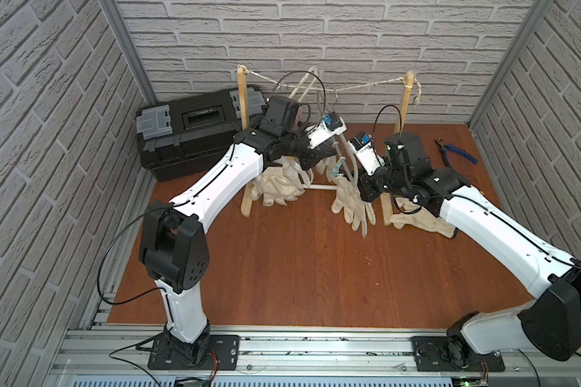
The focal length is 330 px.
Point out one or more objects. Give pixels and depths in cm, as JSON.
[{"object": "aluminium rail base", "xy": [335, 375], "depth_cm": 72.7}, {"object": "blue handled pliers", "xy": [444, 147], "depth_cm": 114.0}, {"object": "black plastic toolbox", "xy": [184, 140], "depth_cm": 95.0}]
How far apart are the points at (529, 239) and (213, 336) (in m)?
0.690
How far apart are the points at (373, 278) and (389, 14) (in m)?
0.745
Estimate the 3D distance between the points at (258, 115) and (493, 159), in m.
0.832
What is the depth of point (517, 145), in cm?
102.0
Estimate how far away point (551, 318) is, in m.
0.422
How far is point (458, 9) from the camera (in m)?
0.933
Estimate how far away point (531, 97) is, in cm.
95.9
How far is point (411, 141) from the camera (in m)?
0.603
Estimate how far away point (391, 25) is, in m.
0.974
